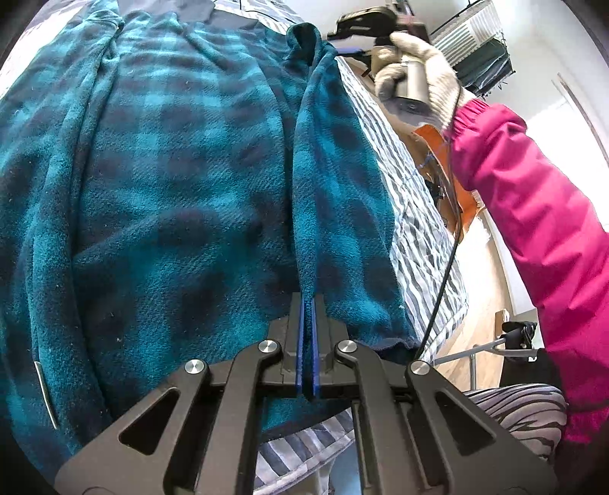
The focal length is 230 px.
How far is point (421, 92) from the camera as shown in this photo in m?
0.160

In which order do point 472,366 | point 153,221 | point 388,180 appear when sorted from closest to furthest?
point 153,221 < point 388,180 < point 472,366

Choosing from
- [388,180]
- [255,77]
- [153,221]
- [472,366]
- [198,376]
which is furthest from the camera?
[472,366]

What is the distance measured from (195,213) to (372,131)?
0.324 metres

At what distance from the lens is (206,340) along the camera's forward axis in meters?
0.106

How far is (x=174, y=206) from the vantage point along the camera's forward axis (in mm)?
124

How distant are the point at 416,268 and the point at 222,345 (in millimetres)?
240

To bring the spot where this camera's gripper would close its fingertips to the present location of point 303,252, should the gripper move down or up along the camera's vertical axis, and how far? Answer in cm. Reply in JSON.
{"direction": "up", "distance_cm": 2.9}

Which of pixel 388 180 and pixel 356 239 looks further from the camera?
pixel 388 180

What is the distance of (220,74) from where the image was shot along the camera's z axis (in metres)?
0.188

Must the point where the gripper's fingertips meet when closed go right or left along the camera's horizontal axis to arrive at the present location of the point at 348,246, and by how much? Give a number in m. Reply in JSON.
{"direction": "right", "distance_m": 0.030}

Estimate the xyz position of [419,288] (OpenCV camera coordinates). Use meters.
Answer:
(0.137, 0.056, 0.254)

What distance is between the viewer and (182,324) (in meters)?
0.101

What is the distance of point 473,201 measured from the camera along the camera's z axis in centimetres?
136.3

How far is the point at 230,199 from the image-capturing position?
14.2 centimetres

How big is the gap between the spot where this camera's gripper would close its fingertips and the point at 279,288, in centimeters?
1.9

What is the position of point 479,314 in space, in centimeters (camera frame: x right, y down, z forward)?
(126.4, 52.9, 129.2)

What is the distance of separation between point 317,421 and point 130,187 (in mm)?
186

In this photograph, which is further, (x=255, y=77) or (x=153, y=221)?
(x=255, y=77)

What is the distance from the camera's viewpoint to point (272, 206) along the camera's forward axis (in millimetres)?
150

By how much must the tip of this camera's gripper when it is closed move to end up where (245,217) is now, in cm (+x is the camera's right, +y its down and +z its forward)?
(-3.7, -5.0, 1.1)

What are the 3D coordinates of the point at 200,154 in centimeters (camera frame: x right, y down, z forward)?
(-7.4, -6.2, 14.5)

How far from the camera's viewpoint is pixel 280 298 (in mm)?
139

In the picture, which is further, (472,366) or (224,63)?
(472,366)

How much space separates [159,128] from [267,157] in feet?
0.289

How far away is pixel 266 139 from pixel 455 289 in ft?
1.116

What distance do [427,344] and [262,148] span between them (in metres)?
0.258
